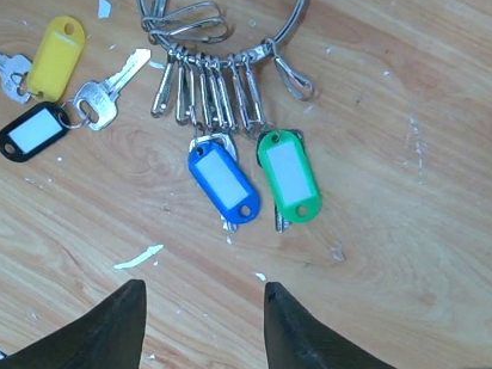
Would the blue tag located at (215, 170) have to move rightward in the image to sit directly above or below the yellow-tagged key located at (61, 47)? no
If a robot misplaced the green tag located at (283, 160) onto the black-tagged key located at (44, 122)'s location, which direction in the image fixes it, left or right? right
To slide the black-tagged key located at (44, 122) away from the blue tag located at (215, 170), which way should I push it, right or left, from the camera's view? left
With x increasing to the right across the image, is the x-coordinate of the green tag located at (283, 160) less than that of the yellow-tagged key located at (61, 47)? no
